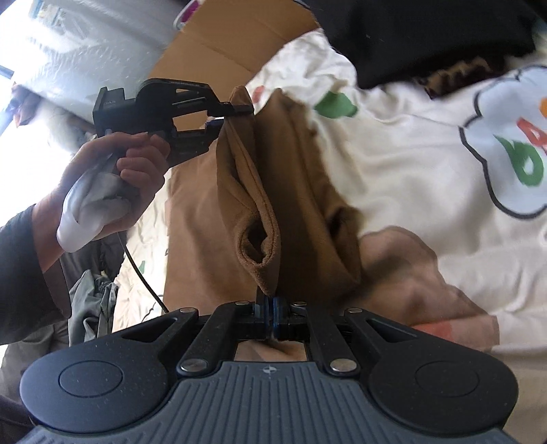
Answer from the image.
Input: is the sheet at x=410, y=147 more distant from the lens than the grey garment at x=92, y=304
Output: No.
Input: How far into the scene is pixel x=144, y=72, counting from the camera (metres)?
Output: 0.565
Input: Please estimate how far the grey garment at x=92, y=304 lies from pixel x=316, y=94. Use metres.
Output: 0.778
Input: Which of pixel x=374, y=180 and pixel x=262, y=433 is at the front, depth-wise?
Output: pixel x=262, y=433
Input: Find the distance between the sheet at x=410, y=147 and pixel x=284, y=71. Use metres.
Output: 0.320
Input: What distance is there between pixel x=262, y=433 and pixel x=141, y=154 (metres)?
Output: 0.249
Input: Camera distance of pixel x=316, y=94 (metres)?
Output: 0.282
